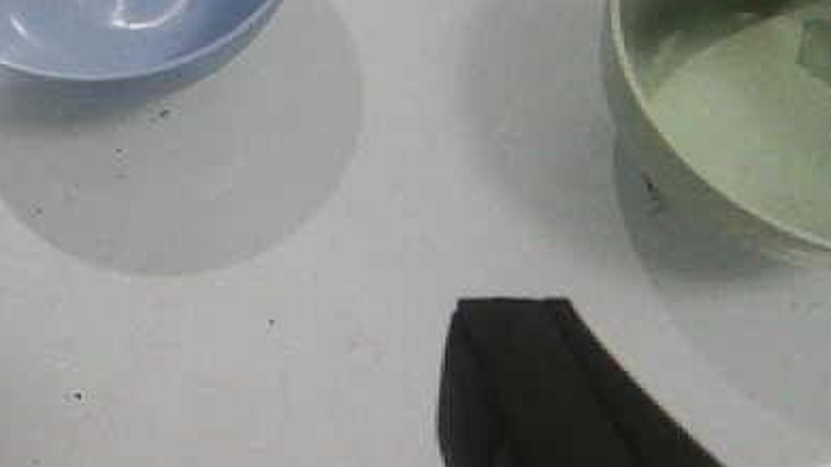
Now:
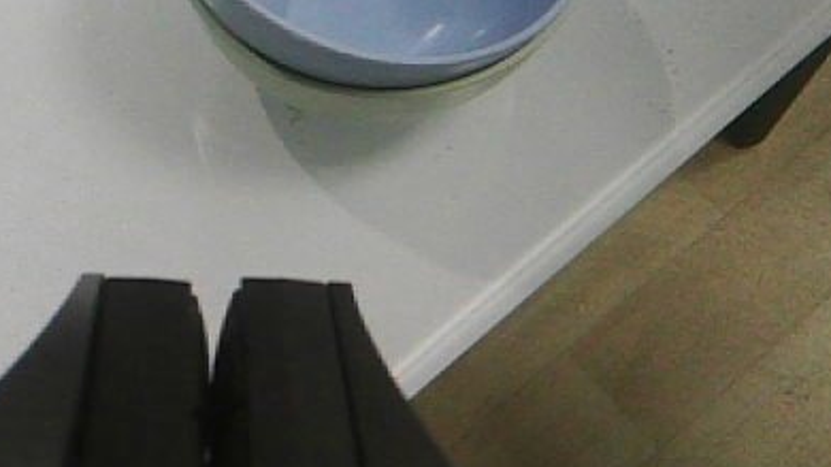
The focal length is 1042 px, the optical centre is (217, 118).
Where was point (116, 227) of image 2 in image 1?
[436, 251]
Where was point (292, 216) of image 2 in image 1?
[624, 309]
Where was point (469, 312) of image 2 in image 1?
out of view
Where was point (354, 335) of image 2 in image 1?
on the gripper
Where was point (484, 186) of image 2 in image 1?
out of view
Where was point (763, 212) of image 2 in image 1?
out of view
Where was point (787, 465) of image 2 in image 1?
out of view
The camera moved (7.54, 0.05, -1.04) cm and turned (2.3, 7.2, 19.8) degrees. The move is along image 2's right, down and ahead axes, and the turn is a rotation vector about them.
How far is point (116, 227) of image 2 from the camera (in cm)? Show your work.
Same point in image 1: (436, 251)
Lens distortion: small
Without the rotation = (436, 251) rotated by (-2.3, -7.2, -19.8) degrees = (344, 231)
Disparity in x = 344 - 116 = 228 px
Pixels from centre = 344 - 217 = 127 px
Depth = (focal length × move right - pixels from centre × move ahead) / disparity = (1042 × 7.54 - 127 × (-1.04)) / 228 = (7856.68 - (-132.08)) / 228 = 7988.76 / 228 = 35.0 cm
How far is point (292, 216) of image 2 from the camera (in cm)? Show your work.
Same point in image 1: (624, 309)
Lens distortion: small
Without the rotation = (624, 309) rotated by (-2.3, -7.2, -19.8) degrees = (529, 220)
Disparity in x = 529 - 292 = 237 px
Pixels from centre = 529 - 217 = 312 px
Depth = (focal length × move right - pixels from centre × move ahead) / disparity = (1042 × 7.54 - 312 × (-1.04)) / 237 = (7856.68 - (-324.48)) / 237 = 8181.16 / 237 = 34.5 cm
